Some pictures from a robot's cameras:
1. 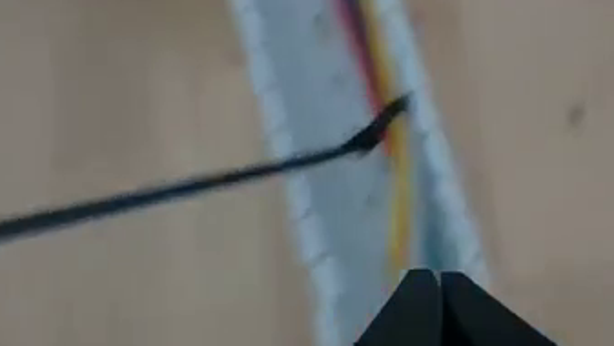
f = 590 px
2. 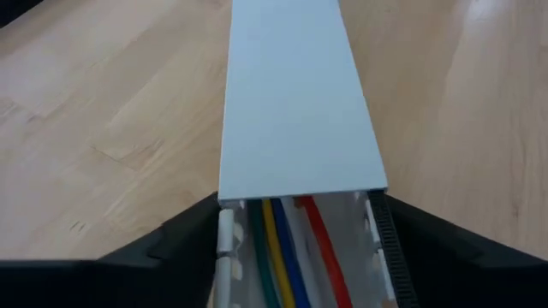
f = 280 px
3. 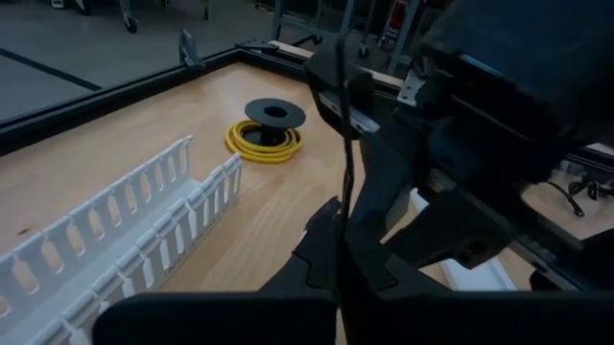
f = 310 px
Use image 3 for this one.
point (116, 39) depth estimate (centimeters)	255
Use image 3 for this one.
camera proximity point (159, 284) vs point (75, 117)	point (159, 284)
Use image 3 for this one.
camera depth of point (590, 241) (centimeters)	11
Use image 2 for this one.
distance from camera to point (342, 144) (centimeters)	9
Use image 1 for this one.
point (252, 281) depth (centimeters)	23
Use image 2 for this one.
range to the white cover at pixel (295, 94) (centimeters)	10
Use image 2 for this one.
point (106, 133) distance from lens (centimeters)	16
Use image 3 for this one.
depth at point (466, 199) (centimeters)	13
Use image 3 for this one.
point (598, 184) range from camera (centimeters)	38
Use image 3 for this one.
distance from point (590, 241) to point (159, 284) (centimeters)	21
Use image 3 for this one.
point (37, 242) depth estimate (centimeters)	16
